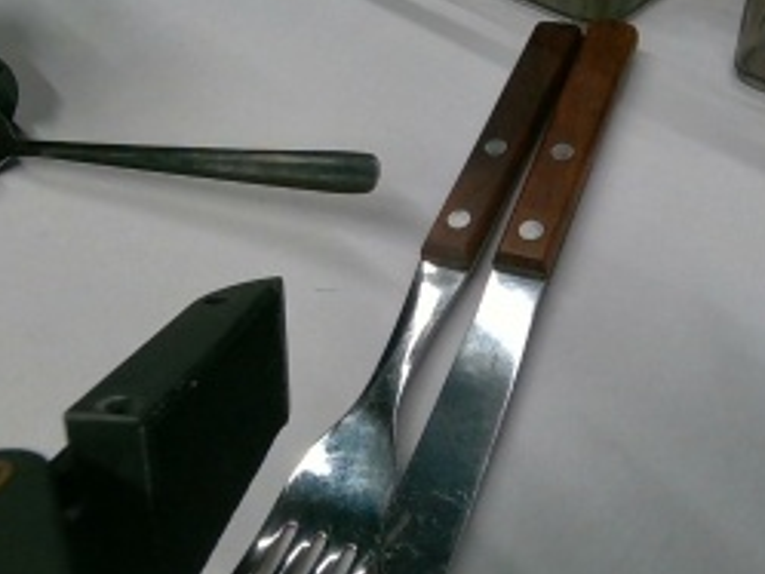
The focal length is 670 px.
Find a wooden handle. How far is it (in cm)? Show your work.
Position in the image: (493, 170)
Endpoints: (483, 134), (527, 157)
Size in pixels = √((527 − 483)² + (157 − 134)²) = 50 px
True size ≈ 1.4 cm
Depth = focal length × true size ÷ size in pixels = 670 × 1.4 ÷ 50 = 18.8 cm
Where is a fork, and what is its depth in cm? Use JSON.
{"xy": [321, 529], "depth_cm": 12.7}
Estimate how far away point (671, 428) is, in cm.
13.3
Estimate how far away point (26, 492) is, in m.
0.054
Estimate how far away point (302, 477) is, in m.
0.134
